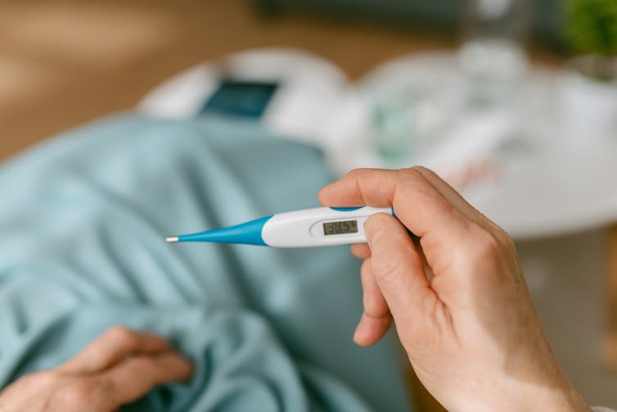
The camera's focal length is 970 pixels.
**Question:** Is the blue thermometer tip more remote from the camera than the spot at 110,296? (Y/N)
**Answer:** N.

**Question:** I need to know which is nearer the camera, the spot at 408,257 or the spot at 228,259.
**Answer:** The spot at 408,257.

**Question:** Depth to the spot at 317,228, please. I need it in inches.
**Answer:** Roughly 18.7 inches.

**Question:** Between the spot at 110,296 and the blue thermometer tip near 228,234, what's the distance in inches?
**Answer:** Roughly 5.2 inches.

